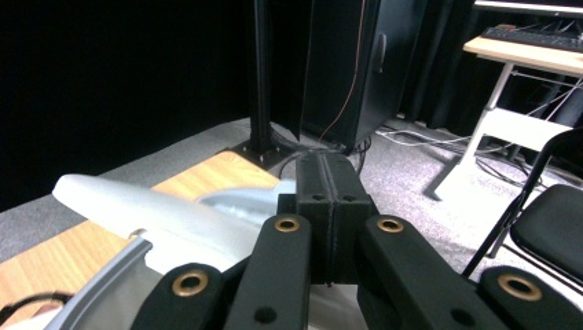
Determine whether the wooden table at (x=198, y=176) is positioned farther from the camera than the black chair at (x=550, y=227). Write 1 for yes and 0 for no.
0
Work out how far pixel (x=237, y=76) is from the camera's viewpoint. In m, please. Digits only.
1.714
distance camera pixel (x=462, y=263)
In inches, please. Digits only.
47.5
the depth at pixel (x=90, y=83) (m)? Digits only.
1.189
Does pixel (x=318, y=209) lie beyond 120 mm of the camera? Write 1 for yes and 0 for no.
0
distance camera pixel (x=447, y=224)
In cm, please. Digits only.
137.8
